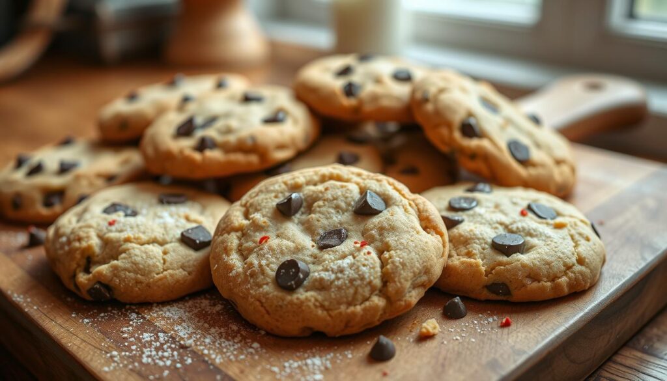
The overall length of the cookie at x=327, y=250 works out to 81 millimeters.
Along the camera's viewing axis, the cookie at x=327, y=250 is 348 millimeters out.
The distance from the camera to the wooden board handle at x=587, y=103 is 486 millimeters.
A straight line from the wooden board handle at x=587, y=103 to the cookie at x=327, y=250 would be 196 millimeters long.
